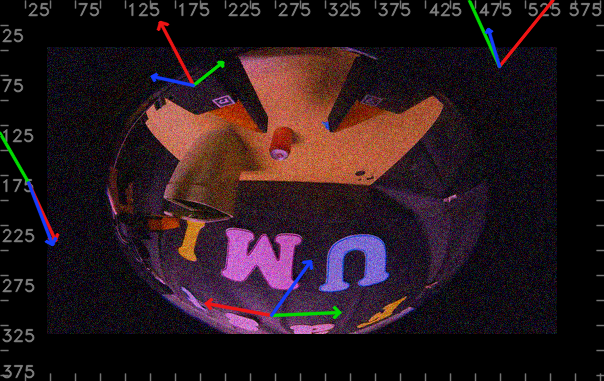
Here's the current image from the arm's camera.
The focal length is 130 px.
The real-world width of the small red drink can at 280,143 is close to 2 inches.
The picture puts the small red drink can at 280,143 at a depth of 13 inches.
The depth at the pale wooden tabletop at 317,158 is 20 inches.
